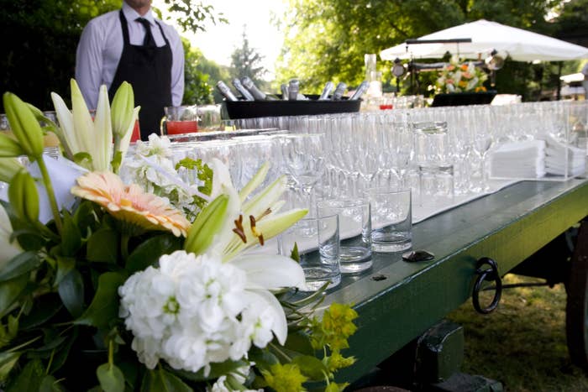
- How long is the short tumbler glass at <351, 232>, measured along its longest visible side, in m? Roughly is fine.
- 0.1 m
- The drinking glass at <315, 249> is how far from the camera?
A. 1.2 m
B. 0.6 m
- A
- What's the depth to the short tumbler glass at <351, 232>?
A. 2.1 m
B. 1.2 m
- B
